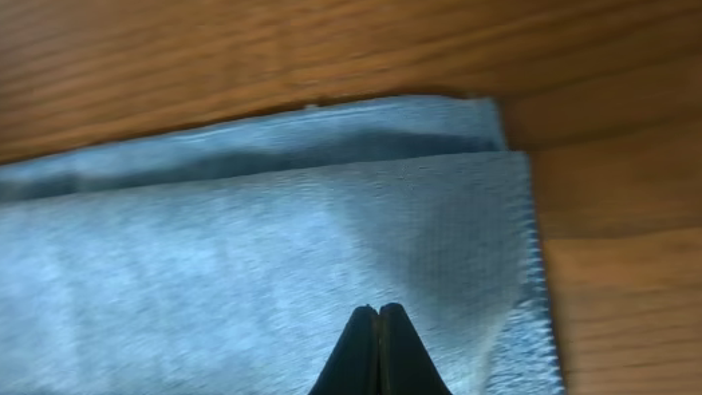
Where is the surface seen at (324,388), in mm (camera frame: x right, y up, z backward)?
(-4, -27, -62)

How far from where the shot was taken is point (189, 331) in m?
0.17

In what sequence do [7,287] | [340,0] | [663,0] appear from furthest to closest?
[7,287] → [340,0] → [663,0]

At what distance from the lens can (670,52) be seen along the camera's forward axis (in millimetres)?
116

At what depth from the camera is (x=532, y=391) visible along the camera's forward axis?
0.14m

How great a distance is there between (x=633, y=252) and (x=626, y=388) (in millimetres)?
42

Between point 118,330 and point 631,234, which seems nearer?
point 631,234

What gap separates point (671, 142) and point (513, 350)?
77 mm

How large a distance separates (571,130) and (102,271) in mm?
183

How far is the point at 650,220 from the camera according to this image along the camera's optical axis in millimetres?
122

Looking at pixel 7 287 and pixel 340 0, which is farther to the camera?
pixel 7 287

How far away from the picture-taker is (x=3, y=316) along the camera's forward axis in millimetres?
203

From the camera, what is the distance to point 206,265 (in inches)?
6.52

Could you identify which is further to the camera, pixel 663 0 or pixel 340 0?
pixel 340 0

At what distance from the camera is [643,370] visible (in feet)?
0.41

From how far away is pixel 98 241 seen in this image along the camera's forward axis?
0.590 feet

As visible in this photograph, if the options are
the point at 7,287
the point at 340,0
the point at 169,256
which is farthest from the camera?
the point at 7,287

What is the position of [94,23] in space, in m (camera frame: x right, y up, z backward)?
(-0.106, 0.072, -0.181)

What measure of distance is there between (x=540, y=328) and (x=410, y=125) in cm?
7.5

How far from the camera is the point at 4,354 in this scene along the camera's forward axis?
206 millimetres

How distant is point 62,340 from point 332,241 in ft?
0.44

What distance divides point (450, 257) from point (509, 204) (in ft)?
0.08

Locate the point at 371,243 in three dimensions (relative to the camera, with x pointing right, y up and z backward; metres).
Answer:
(0.007, -0.015, -0.143)
